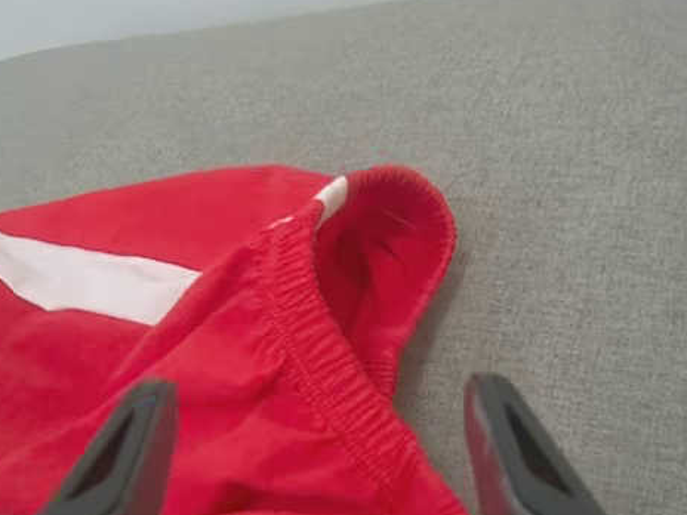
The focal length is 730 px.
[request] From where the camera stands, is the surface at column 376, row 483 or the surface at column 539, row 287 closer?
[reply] The surface at column 376, row 483
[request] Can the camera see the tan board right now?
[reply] No
